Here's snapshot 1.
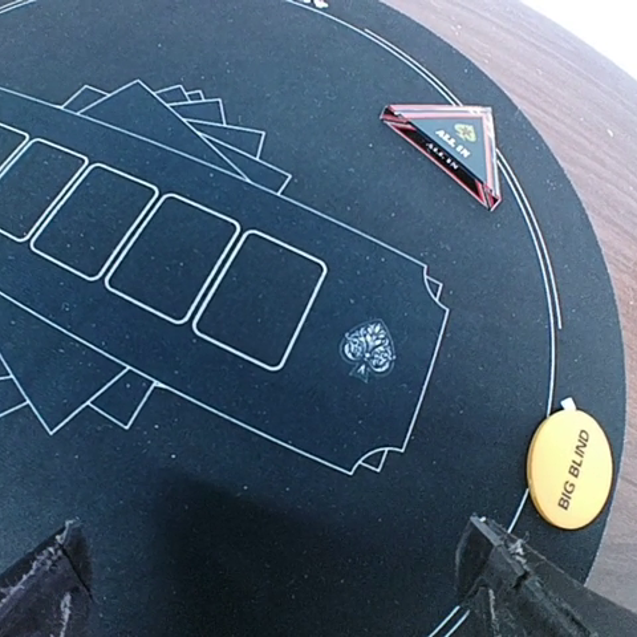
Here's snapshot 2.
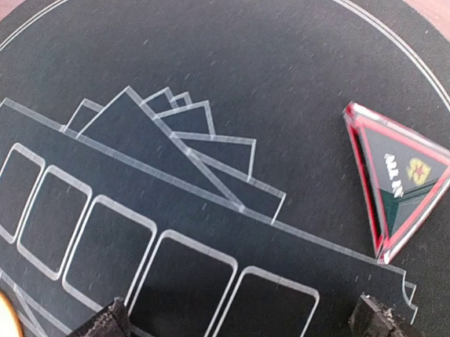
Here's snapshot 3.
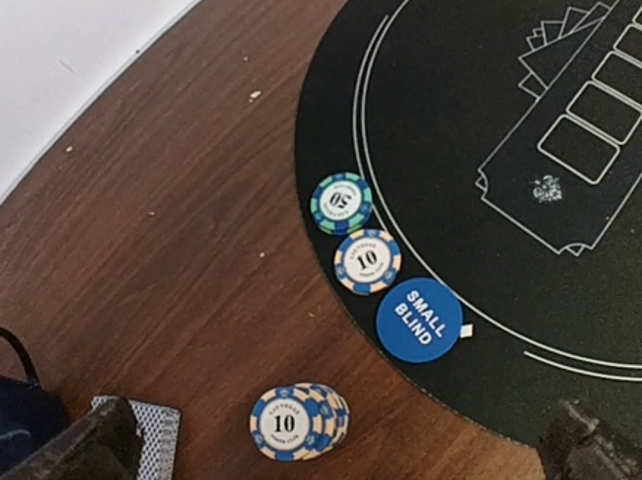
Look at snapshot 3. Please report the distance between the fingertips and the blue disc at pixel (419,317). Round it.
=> Distance is 18 centimetres.
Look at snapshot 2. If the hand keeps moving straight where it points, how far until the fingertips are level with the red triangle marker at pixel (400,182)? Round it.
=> 3 centimetres along the approach axis.
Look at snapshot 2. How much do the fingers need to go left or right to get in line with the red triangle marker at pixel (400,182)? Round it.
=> That's 7 centimetres right.
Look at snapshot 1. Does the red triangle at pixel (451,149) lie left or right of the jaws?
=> The red triangle at pixel (451,149)? right.
